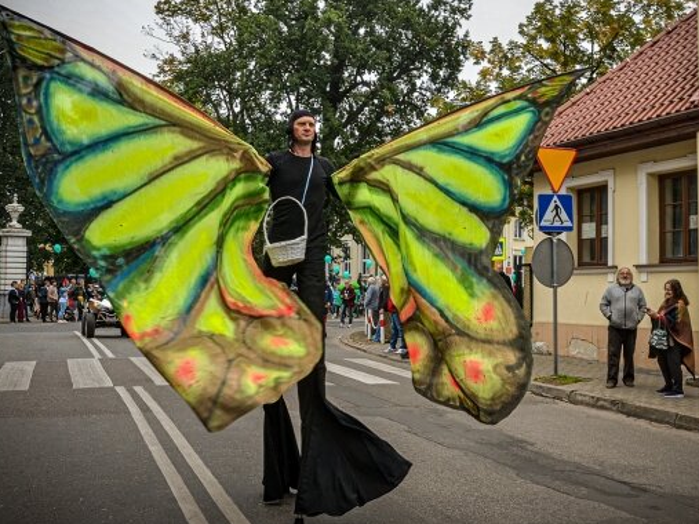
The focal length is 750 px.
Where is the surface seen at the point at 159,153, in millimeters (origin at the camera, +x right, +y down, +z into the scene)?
(-1014, -581, 4079)

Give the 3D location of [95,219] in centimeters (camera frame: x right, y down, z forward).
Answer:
(-128, -22, 389)

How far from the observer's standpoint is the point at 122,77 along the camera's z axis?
399 cm

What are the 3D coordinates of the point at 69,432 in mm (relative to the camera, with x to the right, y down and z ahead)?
(-2877, 1751, 8036)

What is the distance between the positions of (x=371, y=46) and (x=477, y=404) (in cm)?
2756

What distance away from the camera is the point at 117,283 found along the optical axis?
3.87m

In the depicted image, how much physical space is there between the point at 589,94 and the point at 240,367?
1597cm

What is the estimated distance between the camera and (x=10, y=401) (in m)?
10.3

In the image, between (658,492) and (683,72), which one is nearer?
(658,492)

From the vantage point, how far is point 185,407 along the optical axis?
9.45 meters

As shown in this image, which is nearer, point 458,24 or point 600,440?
point 600,440

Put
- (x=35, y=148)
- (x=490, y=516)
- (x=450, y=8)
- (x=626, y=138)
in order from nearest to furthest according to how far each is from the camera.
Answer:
1. (x=35, y=148)
2. (x=490, y=516)
3. (x=626, y=138)
4. (x=450, y=8)

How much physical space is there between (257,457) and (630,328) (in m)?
7.56

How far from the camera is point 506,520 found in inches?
190

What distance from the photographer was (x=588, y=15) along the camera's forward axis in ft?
76.4

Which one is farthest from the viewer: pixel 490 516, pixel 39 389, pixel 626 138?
pixel 626 138

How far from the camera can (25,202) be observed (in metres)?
58.4

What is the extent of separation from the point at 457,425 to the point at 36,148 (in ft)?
19.6

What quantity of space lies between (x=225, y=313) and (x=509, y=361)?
154 centimetres

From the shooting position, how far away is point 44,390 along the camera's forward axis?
11321 mm

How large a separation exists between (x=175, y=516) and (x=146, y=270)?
1.86 metres

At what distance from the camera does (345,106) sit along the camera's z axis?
3094 centimetres

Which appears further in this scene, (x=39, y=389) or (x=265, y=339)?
(x=39, y=389)
